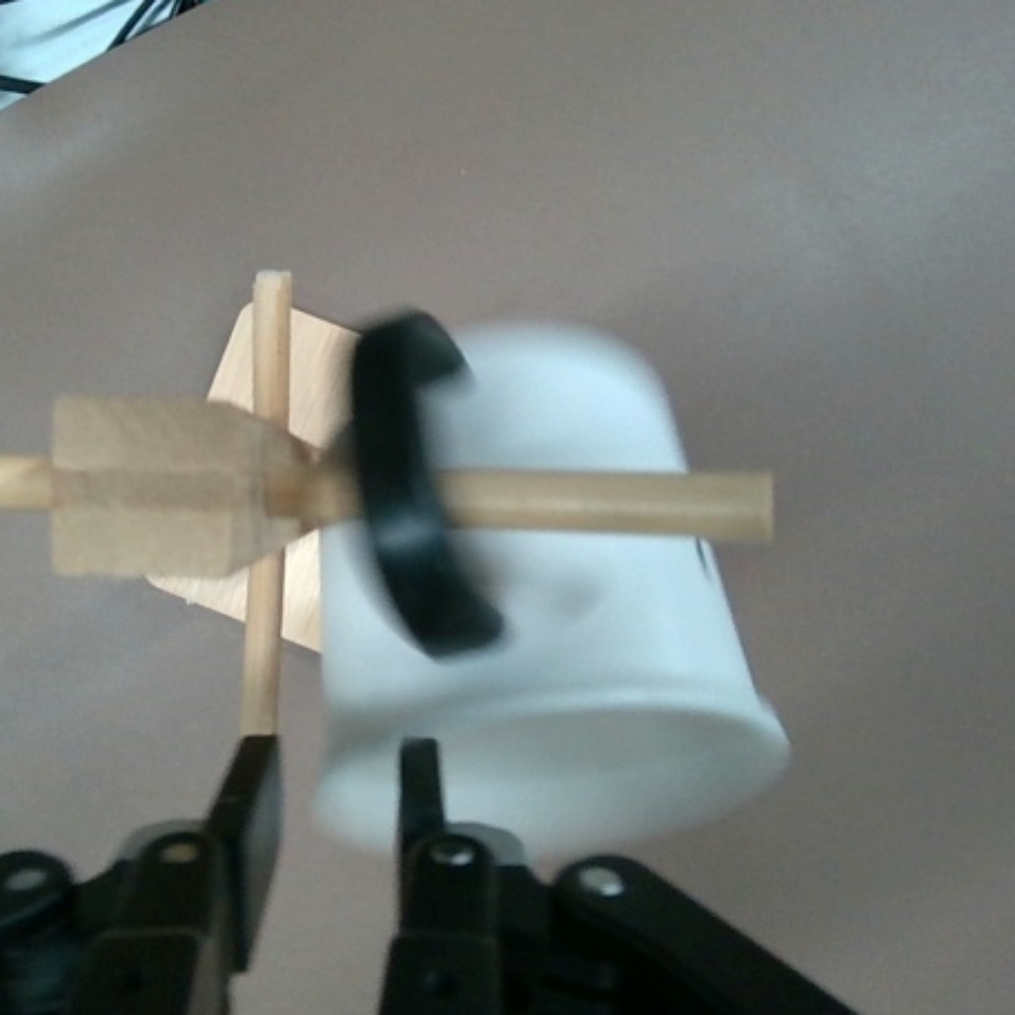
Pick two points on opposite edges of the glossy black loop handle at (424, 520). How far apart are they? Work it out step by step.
Actual size: about 5.6 cm
Opposite edges: (395, 319), (445, 656)
Size in pixels = sqrt((445 - 395)^2 + (656 - 319)^2) = 341 px
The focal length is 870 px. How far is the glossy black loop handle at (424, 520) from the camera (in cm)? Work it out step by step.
Depth = focal length * actual size / size in pixels = 870 * 5.6 / 341 = 14.3 cm
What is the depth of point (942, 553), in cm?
45.1
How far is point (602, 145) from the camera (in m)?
0.457
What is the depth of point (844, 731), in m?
0.451
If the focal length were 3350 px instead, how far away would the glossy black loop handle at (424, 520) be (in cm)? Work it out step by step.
Depth = focal length * actual size / size in pixels = 3350 * 5.6 / 341 = 55.0 cm
